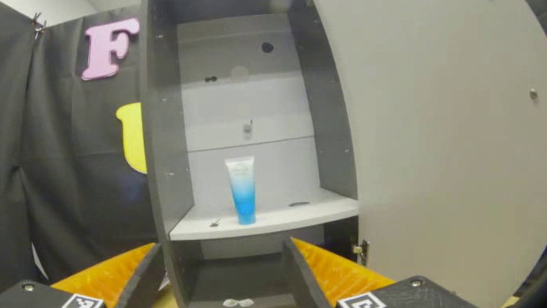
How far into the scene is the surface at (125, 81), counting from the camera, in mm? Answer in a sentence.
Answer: Seen from the camera, the surface at (125, 81) lies at a depth of 978 millimeters.
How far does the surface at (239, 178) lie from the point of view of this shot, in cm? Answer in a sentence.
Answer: In camera coordinates, the surface at (239, 178) has a depth of 47.9 centimeters.
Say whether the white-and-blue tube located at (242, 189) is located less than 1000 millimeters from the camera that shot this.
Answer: Yep
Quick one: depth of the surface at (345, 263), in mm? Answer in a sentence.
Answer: The range from the camera to the surface at (345, 263) is 125 millimeters.
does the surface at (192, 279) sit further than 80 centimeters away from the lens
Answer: Nope
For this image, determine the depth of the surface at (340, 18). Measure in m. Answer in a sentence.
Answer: From the lens, the surface at (340, 18) is about 0.406 meters away.
